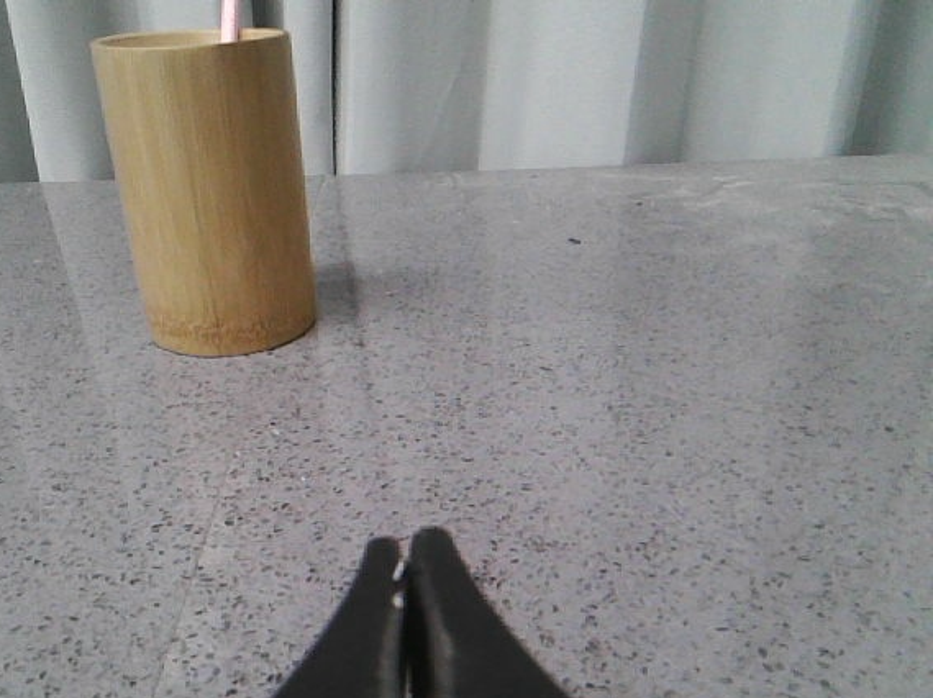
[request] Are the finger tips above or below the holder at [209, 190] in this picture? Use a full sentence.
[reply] In the picture, the finger tips are below the holder at [209, 190].
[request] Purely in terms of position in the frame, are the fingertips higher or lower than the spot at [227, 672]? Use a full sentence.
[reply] In the frame, the fingertips appear higher than the spot at [227, 672].
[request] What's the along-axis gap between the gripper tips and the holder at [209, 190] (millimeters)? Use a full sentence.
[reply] The forward offset of the holder at [209, 190] from the gripper's fingertips along the approach axis is 228 mm.
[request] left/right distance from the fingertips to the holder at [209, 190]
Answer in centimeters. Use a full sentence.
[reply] To line the gripper up with the holder at [209, 190], it needs to move 8 cm left.
